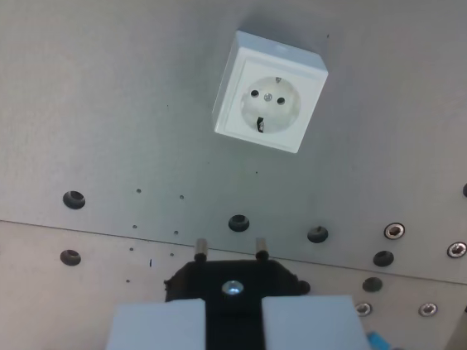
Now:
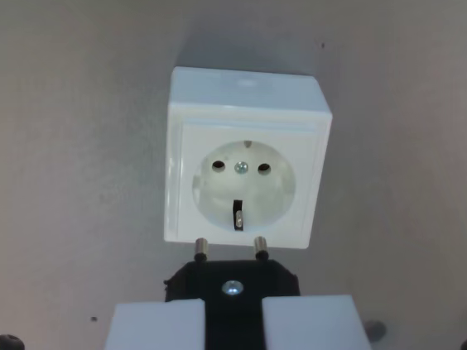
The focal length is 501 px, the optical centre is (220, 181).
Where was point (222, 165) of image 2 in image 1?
[257, 93]
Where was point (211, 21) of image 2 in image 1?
[265, 7]
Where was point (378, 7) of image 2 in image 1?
[364, 20]
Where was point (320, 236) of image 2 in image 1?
[300, 160]
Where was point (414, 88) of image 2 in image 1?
[376, 74]
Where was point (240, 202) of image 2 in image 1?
[262, 119]
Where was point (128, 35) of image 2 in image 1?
[214, 4]
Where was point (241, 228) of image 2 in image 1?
[262, 131]
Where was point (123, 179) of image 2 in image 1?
[185, 96]
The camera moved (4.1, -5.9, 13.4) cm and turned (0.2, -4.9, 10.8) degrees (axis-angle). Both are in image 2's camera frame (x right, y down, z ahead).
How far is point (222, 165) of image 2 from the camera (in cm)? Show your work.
Same point in image 1: (257, 93)
Lens distortion: small
Corrected for the turn = (257, 93) rotated by (-0.2, 4.9, -10.8) degrees = (283, 85)
Disparity in y = 85 - 165 = -80 px
Pixels from centre = 85 - 181 = -96 px
Depth = (focal length · move down - pixels from centre · move ahead) / disparity = (501 · (-5.9) - (-96) · 13.4) / (-80) = (-2955.9 - (-1286.4)) / (-80) = -1669.5 / (-80) = 20.9 cm
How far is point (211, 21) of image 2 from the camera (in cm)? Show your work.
Same point in image 1: (265, 7)
Lens distortion: small
Corrected for the turn = (265, 7) rotated by (-0.2, 4.9, -10.8) degrees = (275, -2)
Disparity in x = 275 - 211 = 64 px
Pixels from centre = 275 - 220 = 55 px
Depth = (focal length · move right - pixels from centre · move ahead) / disparity = (501 · 4.1 - 55 · 13.4) / 64 = (2054.1 - 737) / 64 = 1317.1 / 64 = 20.6 cm
